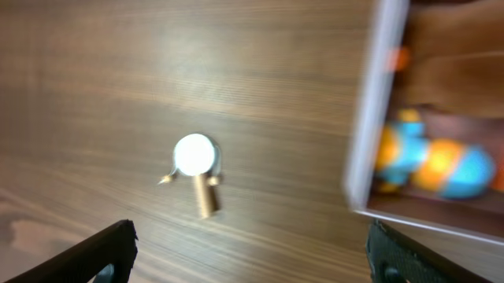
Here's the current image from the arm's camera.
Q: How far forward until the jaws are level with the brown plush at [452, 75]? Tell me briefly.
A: 12.2 cm from the fingertips.
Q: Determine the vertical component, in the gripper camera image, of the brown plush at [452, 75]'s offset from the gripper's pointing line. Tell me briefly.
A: Go 3.3 cm up.
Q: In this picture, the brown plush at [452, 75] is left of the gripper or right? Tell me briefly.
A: Right!
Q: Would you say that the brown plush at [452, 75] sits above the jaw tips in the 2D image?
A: Yes.
